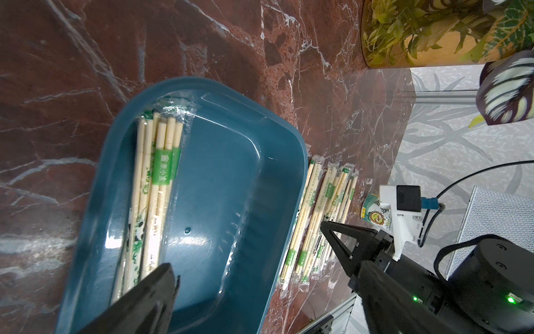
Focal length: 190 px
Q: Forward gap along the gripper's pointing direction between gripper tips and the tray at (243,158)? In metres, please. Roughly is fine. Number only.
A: 0.13
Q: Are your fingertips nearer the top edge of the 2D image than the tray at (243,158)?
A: no
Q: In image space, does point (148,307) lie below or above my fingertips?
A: below
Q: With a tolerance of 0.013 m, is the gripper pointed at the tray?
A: no
